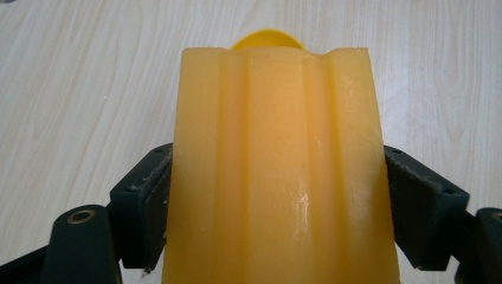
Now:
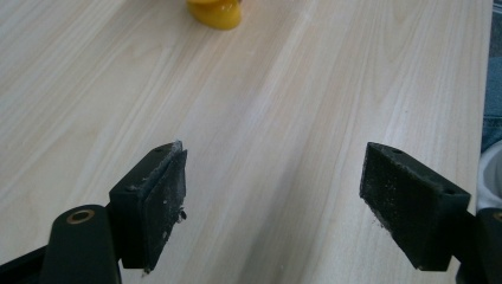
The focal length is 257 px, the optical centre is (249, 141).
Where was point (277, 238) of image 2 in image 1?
out of view
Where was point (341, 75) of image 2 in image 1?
hidden
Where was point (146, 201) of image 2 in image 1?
on the gripper
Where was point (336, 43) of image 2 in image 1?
hidden
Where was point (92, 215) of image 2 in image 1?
on the gripper
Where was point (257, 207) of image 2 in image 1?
out of view
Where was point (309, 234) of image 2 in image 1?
out of view
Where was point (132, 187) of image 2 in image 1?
on the gripper
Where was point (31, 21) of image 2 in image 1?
hidden
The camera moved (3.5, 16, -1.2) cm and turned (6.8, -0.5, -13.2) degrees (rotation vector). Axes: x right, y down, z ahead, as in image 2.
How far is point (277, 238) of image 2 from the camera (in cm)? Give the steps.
In image 1: out of view, so can't triangulate
Depth by eye ≈ 14.5 cm
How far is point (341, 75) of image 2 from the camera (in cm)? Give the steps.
In image 1: hidden, so can't triangulate
Depth by eye ≈ 18.7 cm
